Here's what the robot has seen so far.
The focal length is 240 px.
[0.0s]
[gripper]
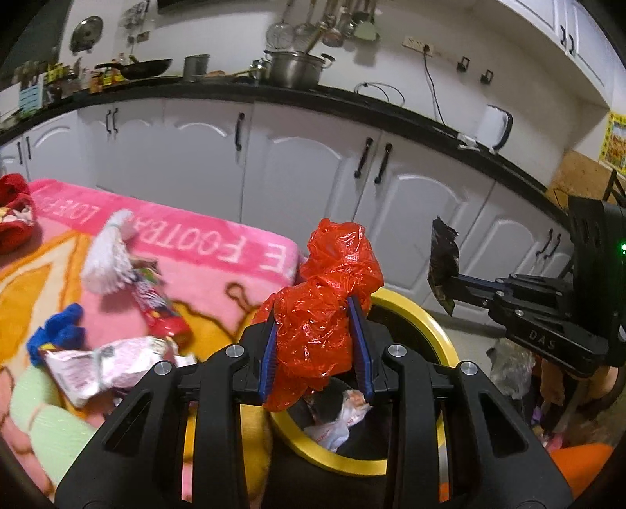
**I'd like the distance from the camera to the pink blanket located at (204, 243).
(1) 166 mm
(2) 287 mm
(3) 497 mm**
2

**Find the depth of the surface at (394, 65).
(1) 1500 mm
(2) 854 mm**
2

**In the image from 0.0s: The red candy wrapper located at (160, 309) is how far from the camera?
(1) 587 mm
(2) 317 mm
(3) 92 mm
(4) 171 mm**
4

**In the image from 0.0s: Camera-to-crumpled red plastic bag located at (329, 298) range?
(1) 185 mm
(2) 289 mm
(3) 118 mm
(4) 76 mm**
3

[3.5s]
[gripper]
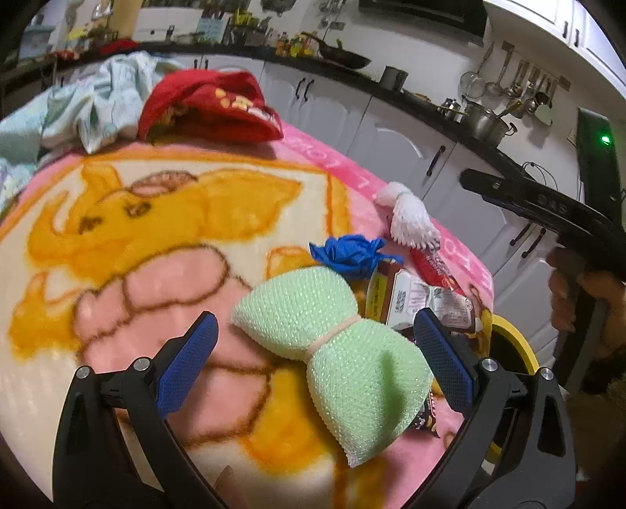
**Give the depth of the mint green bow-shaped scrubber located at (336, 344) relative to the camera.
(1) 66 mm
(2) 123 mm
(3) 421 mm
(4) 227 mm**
2

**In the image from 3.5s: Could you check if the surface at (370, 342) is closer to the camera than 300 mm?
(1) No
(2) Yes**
2

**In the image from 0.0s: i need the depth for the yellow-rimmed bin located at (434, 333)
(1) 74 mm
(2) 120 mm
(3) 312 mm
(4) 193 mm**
3

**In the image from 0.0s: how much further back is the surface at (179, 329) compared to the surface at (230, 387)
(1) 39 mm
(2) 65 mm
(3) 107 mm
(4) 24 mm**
3

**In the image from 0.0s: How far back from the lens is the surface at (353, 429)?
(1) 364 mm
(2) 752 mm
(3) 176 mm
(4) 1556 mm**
1

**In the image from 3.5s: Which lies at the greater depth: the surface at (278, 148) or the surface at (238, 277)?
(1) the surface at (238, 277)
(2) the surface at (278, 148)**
2

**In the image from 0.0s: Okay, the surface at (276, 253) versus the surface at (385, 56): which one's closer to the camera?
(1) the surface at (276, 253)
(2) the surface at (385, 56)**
1

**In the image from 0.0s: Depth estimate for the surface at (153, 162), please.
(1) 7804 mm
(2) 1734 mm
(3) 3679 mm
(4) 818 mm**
4

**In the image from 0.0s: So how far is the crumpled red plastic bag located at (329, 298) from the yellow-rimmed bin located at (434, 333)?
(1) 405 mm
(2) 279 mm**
2

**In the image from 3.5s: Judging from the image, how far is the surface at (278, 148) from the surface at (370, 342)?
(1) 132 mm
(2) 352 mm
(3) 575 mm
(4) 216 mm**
2

